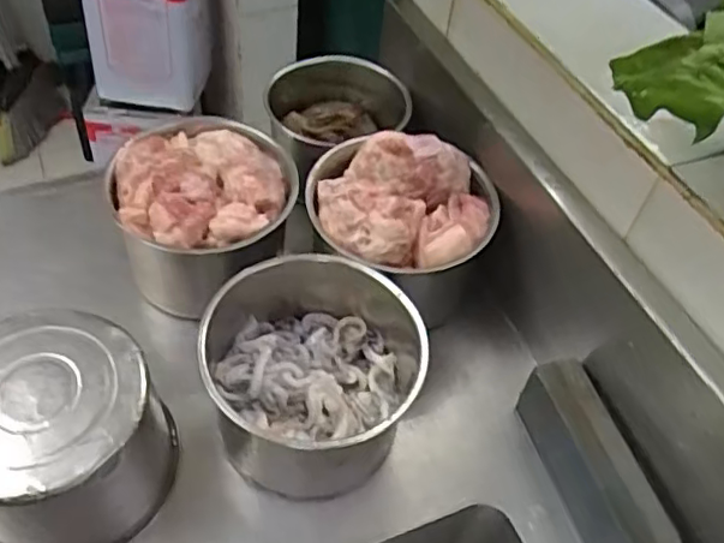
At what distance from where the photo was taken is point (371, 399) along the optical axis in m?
0.613

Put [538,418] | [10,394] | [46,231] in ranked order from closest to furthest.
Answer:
[10,394]
[538,418]
[46,231]

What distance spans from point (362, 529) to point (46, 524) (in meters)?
0.240

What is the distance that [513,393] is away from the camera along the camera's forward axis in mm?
653

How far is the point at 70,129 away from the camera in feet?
7.840

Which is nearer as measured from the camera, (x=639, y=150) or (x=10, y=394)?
(x=10, y=394)

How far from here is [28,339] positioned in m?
0.523

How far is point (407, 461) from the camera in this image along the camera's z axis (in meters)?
0.606

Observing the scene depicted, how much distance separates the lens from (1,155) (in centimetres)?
229.9

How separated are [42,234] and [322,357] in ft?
1.203

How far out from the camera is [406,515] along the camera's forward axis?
0.575 m

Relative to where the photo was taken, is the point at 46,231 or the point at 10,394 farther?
the point at 46,231

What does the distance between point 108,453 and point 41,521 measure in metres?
0.092

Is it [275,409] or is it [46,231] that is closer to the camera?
[275,409]

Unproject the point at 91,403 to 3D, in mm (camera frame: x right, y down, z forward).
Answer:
(-195, 95, 497)

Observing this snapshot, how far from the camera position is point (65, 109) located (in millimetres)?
2405

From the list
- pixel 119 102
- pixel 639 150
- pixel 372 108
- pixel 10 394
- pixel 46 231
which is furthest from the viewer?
pixel 119 102

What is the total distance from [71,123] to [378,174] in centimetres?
210.9

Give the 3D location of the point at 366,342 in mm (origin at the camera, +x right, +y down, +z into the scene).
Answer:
(4, 64, 633)

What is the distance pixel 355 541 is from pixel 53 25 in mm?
2119

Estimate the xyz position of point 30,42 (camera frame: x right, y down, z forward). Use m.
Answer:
(-1.191, -0.822, 2.458)

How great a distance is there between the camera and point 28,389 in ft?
1.626

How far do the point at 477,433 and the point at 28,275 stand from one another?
47.1 centimetres
